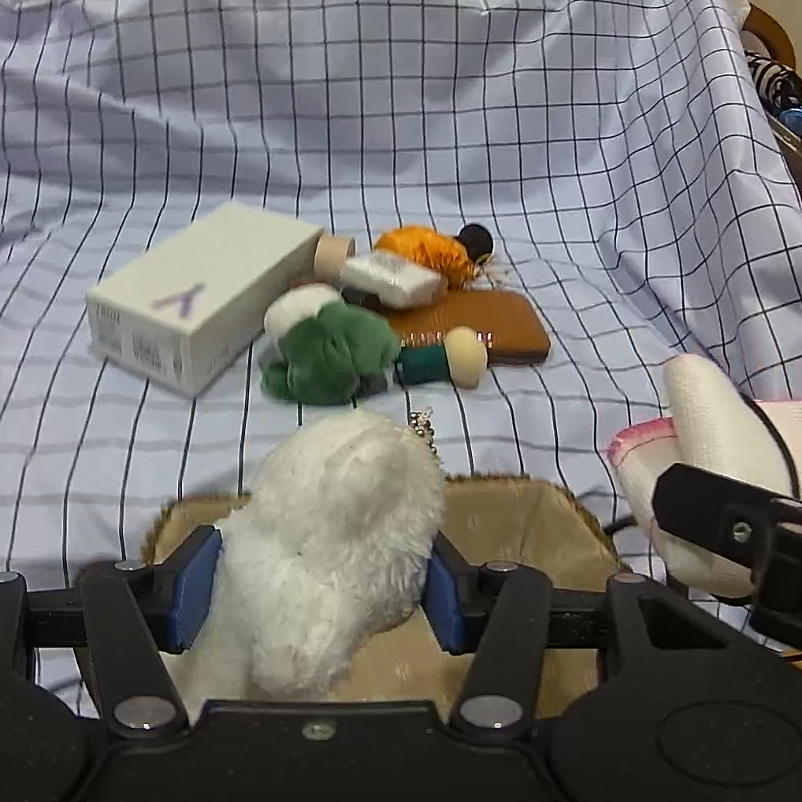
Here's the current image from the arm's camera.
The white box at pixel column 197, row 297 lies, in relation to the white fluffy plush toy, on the left side of it in the image.
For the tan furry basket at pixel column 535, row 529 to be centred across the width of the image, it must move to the left.
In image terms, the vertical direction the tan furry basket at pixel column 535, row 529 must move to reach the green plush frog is up.
